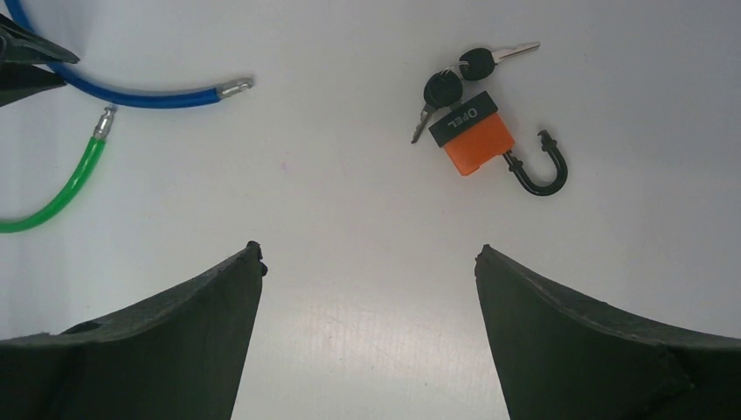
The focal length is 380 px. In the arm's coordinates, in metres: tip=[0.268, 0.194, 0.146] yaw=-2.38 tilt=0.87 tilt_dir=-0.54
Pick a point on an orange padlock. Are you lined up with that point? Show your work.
Orange padlock: pixel (472, 136)
Spot straight below the gripper: (427, 220)
Offset right in the image ≈ 0.033 m
Offset up in the image ≈ 0.059 m
Image right, in the arm's axes = (cos(yaw), sin(yaw)) = (cos(-2.38), sin(-2.38)) = (-0.724, -0.690)
Image up, in the arm's axes = (-sin(yaw), cos(yaw)) = (0.690, -0.724)
Move = offset right × image right + offset up × image up = 0.033 × (-0.724, -0.690) + 0.059 × (0.690, -0.724) = (0.017, -0.065) m
Target = tip + move = (0.268, 0.194) + (0.017, -0.065) = (0.285, 0.129) m
Length of the move = √(0.017² + (-0.065)²) = 0.067 m
Lined up (within 0.02 m)? 0.067 ≥ 0.02, so no
